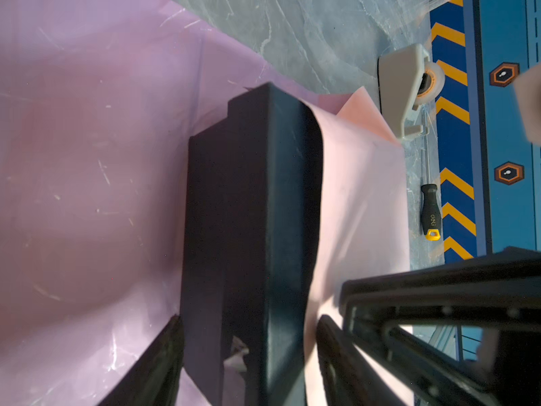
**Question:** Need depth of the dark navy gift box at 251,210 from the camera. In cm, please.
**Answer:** 8 centimetres.

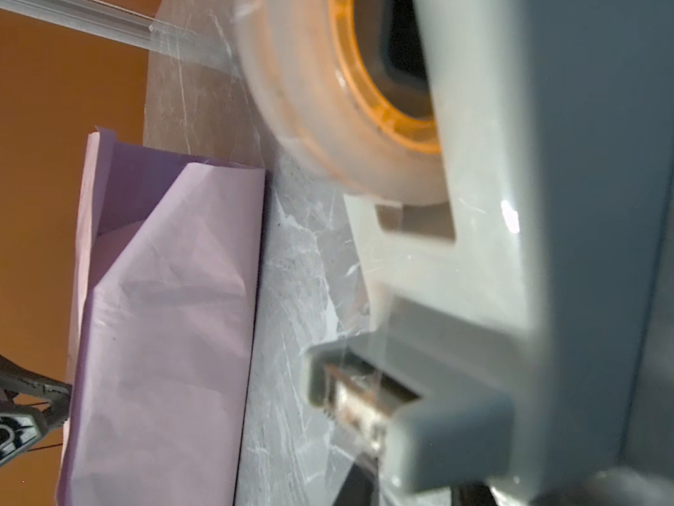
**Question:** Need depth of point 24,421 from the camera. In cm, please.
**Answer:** 25 centimetres.

